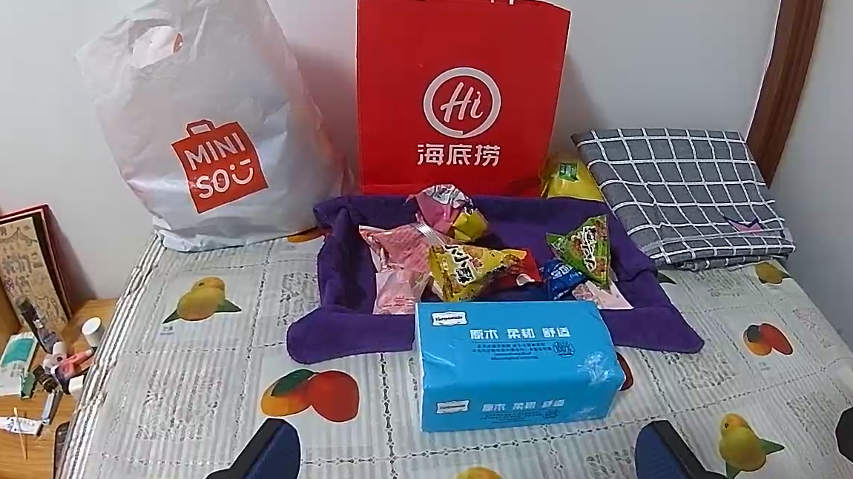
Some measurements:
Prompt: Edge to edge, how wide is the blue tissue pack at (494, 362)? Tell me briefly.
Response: Close to 9.9cm.

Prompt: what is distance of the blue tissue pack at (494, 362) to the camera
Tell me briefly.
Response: Around 32.3cm.

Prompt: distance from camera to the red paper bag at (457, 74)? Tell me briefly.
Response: Close to 43.9cm.

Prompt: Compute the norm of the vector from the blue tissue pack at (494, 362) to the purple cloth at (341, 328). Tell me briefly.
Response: That's roughly 13.6cm.

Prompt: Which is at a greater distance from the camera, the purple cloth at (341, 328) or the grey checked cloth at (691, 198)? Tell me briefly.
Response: That's the grey checked cloth.

